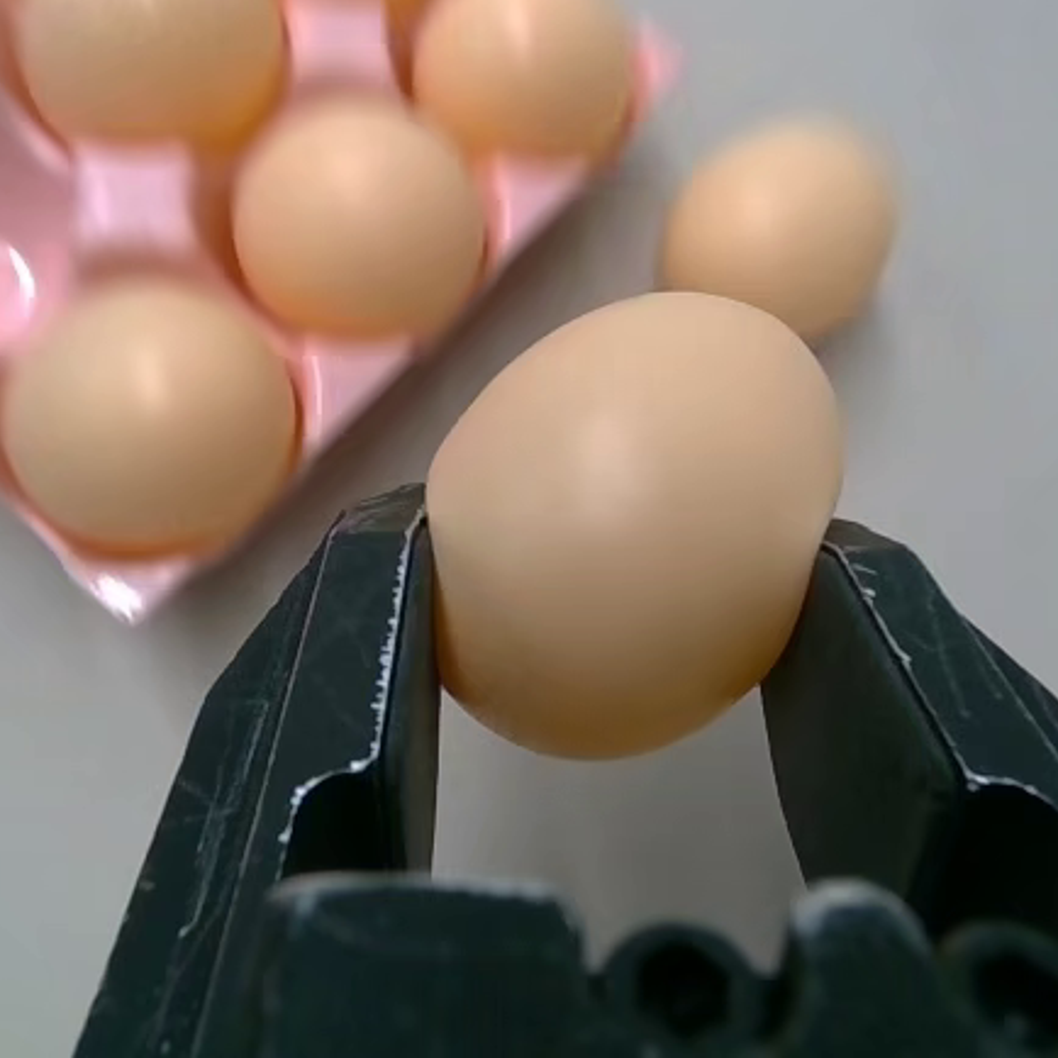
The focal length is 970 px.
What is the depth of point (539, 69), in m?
0.158
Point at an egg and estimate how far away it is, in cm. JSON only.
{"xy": [637, 486], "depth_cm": 7.9}
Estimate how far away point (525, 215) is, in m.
0.161
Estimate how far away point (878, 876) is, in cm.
6.8
